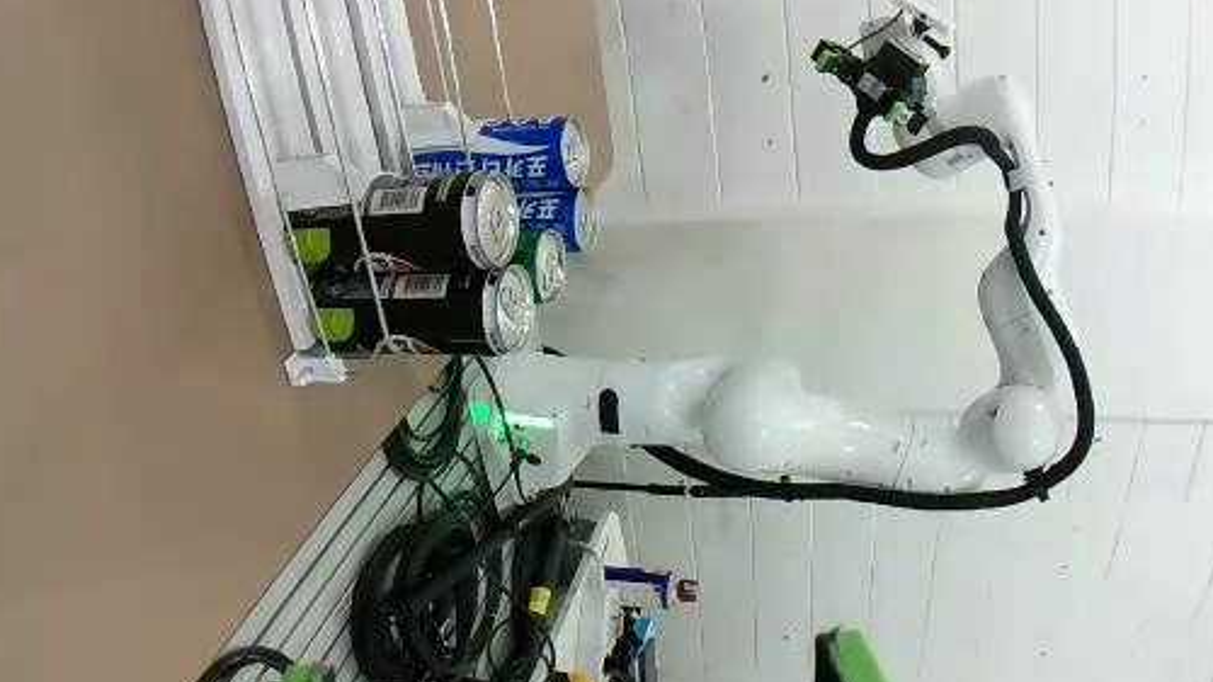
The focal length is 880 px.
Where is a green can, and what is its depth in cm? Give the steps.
Location: (539, 253)
Opposite edges: (539, 231), (539, 302)
Apparent size = 302 - 231 = 71 px
Real size ~ 4.6 cm
Distance = focal length * real size / apparent size = 880 * 4.6 / 71 = 57.0 cm
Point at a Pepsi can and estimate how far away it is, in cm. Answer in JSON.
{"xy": [539, 154], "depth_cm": 59.9}
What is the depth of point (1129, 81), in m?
1.66
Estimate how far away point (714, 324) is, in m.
2.25
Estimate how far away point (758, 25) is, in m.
1.87
